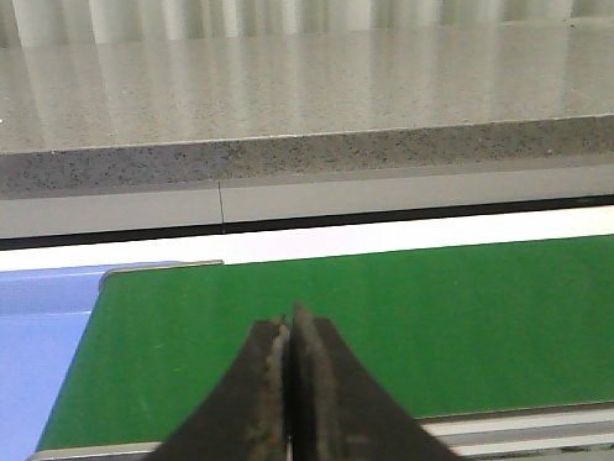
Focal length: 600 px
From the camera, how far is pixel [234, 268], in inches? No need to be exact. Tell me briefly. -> The camera is 15 inches from pixel [234, 268].
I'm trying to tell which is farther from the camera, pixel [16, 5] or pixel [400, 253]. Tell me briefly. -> The more distant is pixel [16, 5].
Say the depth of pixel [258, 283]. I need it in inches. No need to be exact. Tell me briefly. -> The camera is 15 inches from pixel [258, 283].
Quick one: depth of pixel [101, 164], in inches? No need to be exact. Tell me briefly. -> 22 inches.
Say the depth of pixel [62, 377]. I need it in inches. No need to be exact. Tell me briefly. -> I'd estimate 16 inches.
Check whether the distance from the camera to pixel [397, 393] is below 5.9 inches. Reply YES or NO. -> NO.
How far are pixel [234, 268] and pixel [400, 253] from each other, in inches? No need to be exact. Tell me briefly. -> About 4 inches, straight-line.
